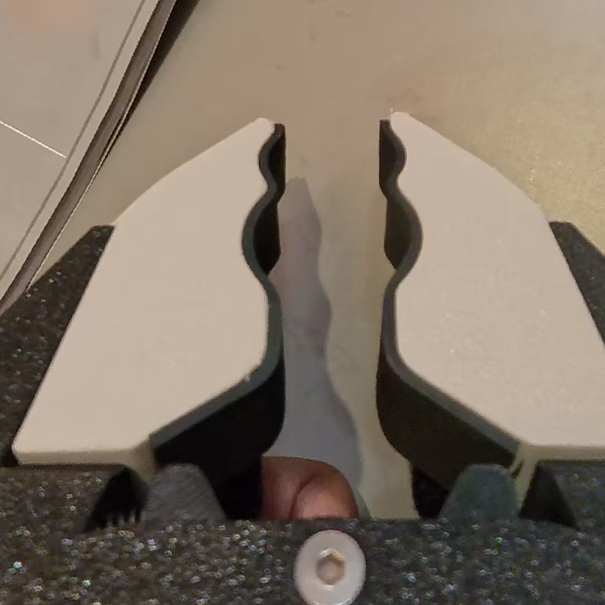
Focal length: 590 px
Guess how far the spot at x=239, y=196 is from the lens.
The depth of the spot at x=239, y=196 is 10.0 centimeters.

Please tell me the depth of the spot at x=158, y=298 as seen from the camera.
Relative to the camera, the spot at x=158, y=298 sits at a depth of 8.4 centimeters.

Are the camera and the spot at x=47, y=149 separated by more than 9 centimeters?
yes

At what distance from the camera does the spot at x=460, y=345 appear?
The spot at x=460, y=345 appears at a camera distance of 7.7 centimeters.

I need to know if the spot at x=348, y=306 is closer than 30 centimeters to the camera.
yes

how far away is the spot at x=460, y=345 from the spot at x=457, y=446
The vector from the spot at x=457, y=446 to the spot at x=460, y=345 has a length of 1.2 centimeters.

